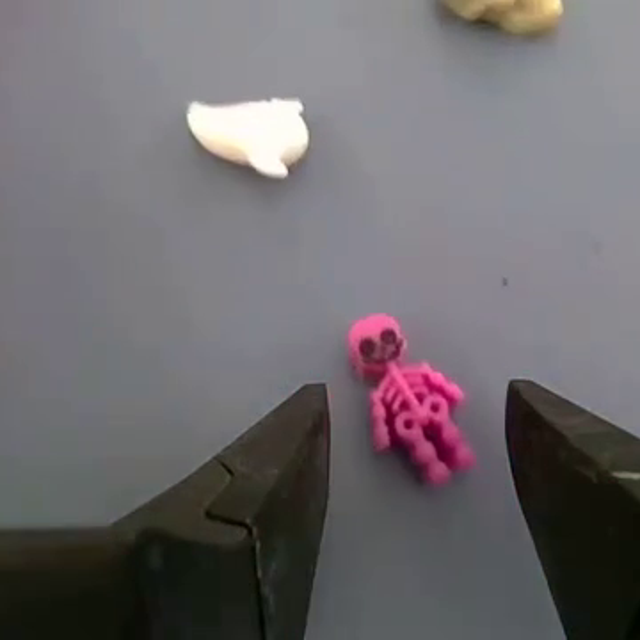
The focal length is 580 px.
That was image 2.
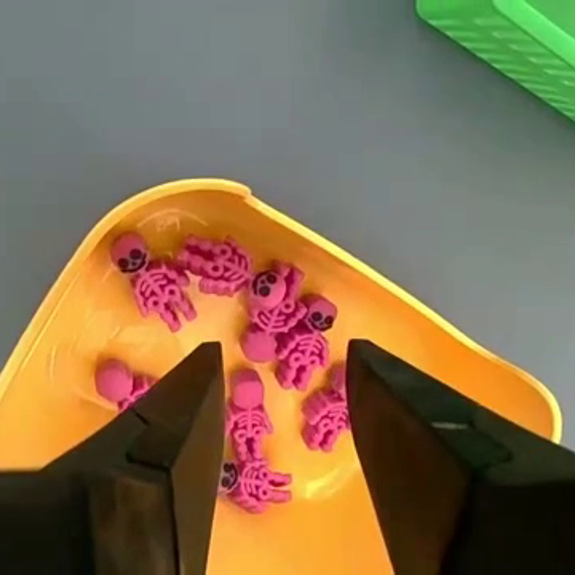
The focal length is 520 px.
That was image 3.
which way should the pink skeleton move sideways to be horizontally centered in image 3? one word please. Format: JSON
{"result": "right"}
